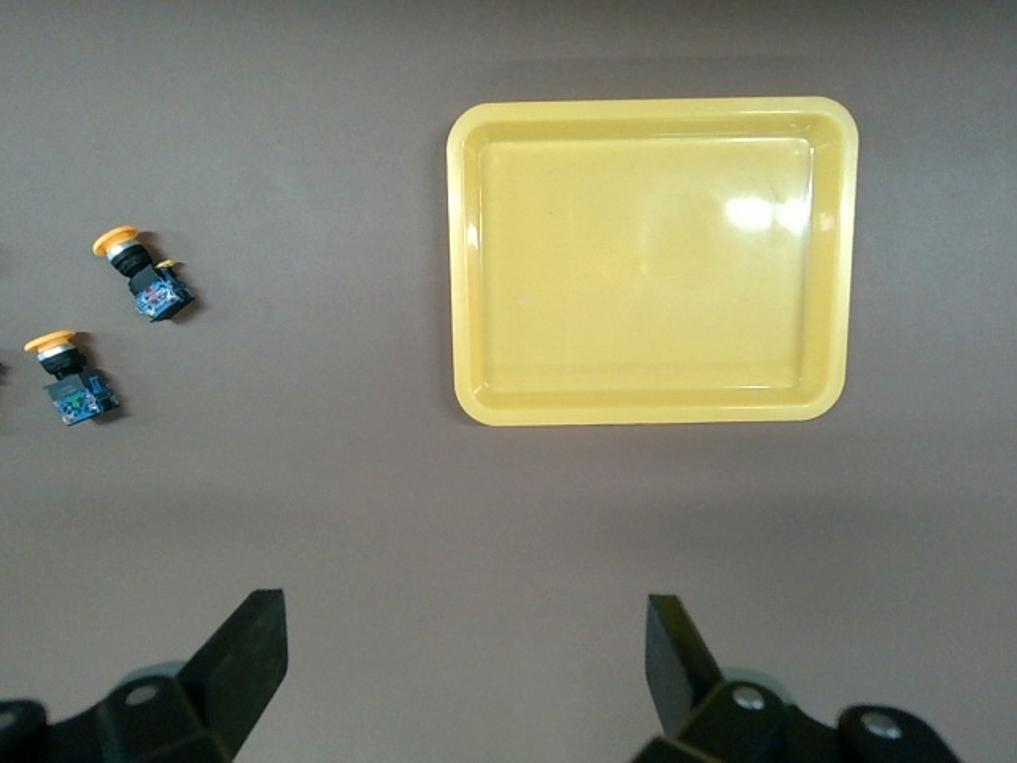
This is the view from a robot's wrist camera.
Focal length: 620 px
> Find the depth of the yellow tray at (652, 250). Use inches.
21.0 inches
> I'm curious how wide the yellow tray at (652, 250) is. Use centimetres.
33.4 centimetres
